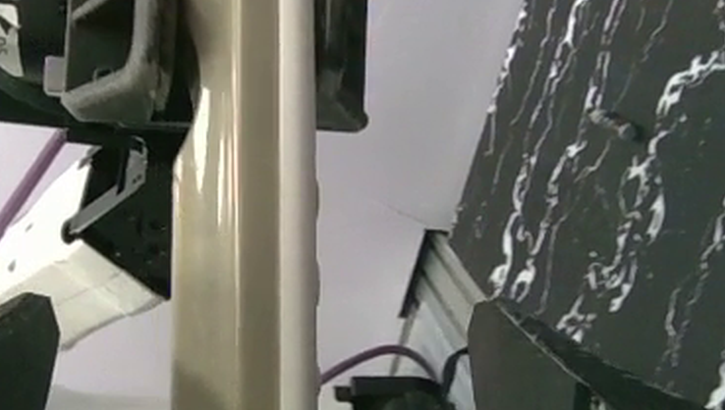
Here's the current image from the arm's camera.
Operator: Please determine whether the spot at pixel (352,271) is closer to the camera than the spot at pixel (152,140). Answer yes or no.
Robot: No
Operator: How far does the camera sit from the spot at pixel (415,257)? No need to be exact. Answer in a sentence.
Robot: It's 84 cm away.
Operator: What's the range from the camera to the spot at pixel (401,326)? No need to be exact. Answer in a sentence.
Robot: Its depth is about 87 cm.
